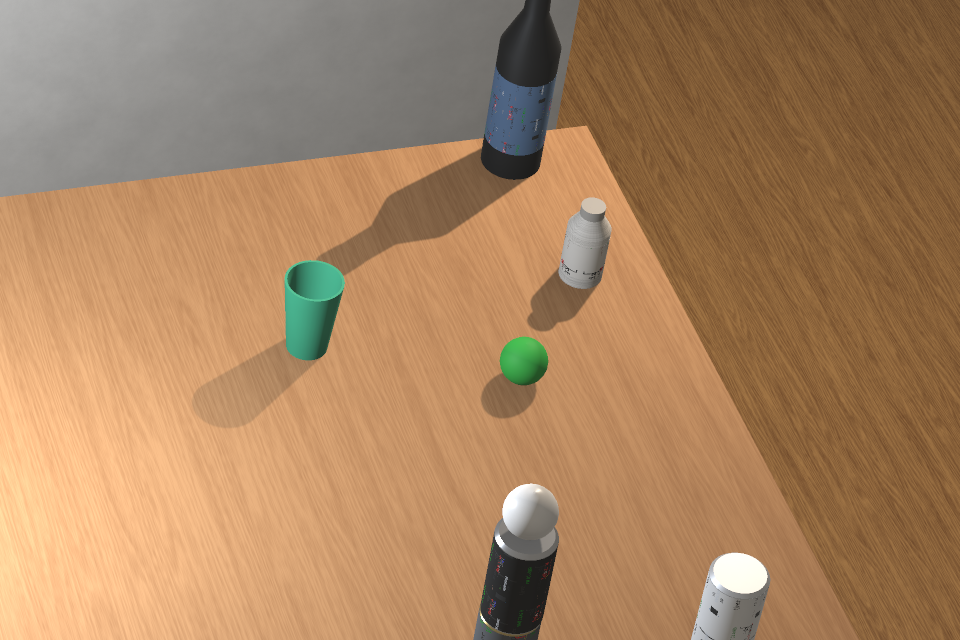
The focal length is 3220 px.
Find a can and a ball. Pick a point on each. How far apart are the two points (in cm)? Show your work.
Can: at (732, 598), depth: about 340.2 cm
Ball: at (530, 511), depth: about 321.0 cm
Difference across the image: about 24.0 cm
Depth difference = 340.2 - 321.0 = 19.2 cm
Distance = sqrt(difference across the image^2 + depth difference^2) = sqrt(24.0^2 + 19.2^2) = 30.7 cm
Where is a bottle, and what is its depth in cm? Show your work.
Position in the image: (585, 245)
Edge pixels: (565, 238), (607, 247)
Size in pixels = sqrt((607 - 565)^2 + (247 - 238)^2) = 43 px
Actual size: about 5.1 cm
Distance from the camera = focal length * actual size / size in pixels = 3220 * 5.1 / 43 = 381.9 cm
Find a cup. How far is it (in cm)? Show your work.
Position in the image: (311, 307)
Edge pixels: (315, 260), (315, 359)
Size in pixels = 359 - 260 = 99 px
Actual size: about 11.6 cm
Distance from the camera = focal length * actual size / size in pixels = 3220 * 11.6 / 99 = 377.3 cm
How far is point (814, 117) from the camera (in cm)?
554.1
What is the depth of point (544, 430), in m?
3.714
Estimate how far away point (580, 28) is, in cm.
564.0
